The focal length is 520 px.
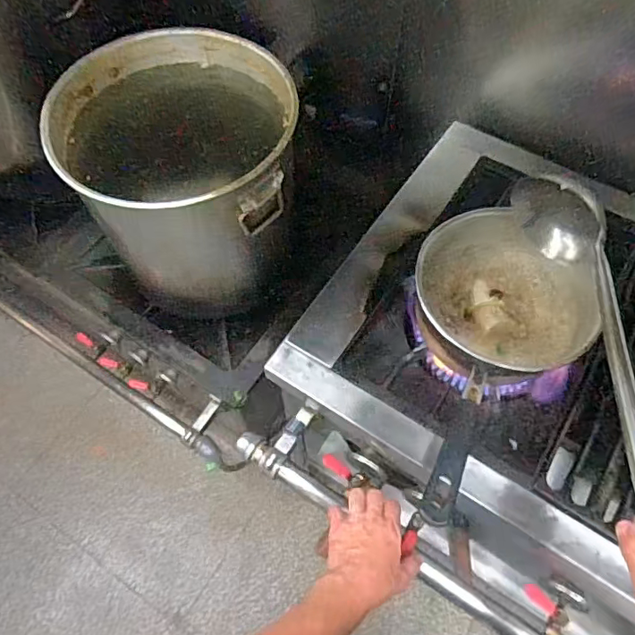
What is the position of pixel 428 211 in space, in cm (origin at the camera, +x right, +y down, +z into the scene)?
(17.9, -17.0, 83.6)

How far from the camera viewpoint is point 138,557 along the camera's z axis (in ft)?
4.322

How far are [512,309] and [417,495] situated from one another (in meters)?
0.285

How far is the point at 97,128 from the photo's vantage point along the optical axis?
3.181ft

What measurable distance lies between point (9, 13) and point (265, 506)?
126.0 cm

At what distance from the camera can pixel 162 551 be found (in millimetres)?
1322

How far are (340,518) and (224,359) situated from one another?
0.562 m

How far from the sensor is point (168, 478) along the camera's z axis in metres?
1.388

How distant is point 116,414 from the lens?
1.470 meters

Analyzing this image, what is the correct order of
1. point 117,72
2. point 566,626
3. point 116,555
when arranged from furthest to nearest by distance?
point 116,555 > point 117,72 > point 566,626

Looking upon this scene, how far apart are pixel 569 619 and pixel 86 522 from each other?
119.2 cm

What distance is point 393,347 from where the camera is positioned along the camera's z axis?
745 millimetres

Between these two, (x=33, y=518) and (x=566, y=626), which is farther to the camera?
(x=33, y=518)

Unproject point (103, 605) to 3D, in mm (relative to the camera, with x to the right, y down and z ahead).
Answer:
(-525, 704, 1273)

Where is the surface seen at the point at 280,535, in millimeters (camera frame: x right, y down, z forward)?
(-95, 559, 1333)

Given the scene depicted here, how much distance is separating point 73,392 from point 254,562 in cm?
68.5

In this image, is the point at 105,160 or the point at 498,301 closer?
the point at 498,301

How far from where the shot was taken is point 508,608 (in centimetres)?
65.9

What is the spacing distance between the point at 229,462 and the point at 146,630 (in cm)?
48.2

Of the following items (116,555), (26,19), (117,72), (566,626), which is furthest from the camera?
(116,555)

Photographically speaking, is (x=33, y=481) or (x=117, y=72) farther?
(x=33, y=481)

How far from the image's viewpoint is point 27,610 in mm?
1279

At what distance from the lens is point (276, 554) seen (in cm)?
131.9
